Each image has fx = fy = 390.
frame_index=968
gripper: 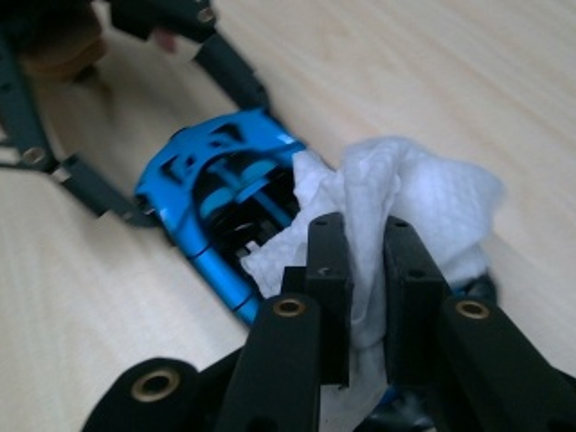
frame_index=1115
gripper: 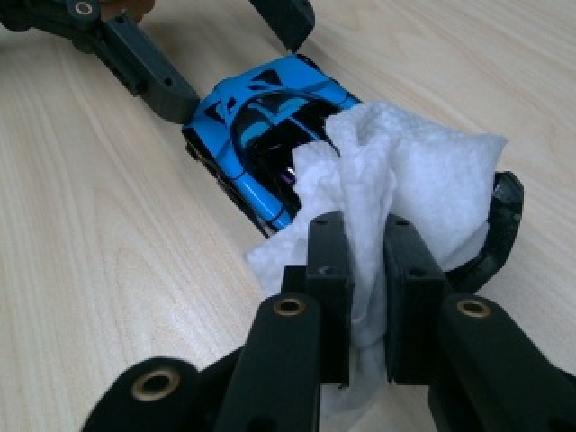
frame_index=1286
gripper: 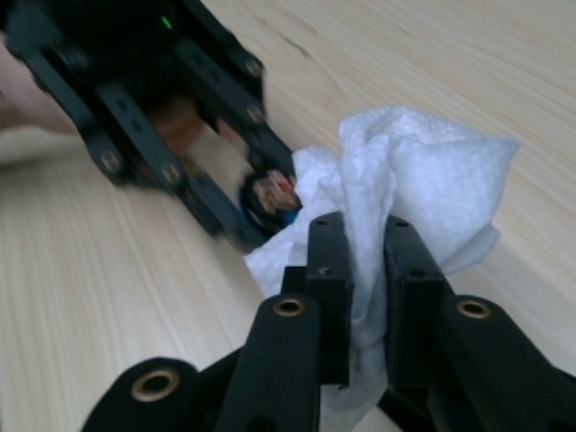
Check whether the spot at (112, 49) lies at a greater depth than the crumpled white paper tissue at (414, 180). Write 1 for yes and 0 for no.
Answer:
1
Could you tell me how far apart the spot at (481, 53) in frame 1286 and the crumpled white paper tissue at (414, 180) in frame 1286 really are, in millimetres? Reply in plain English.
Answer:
254mm
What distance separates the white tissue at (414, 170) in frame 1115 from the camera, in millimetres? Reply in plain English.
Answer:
Its depth is about 97mm.
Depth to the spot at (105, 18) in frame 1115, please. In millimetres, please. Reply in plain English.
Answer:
I'd estimate 154mm.
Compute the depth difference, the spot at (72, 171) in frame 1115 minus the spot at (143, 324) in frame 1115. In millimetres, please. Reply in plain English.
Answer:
The spot at (72, 171) in frame 1115 sits 54mm further back.
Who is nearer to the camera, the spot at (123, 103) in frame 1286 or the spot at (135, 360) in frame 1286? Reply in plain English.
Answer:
I'd say the spot at (123, 103) in frame 1286.
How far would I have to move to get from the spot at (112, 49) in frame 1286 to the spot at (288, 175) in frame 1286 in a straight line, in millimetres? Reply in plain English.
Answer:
Roughly 87mm in a straight line.
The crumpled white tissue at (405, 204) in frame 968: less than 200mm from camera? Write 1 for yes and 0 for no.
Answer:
1
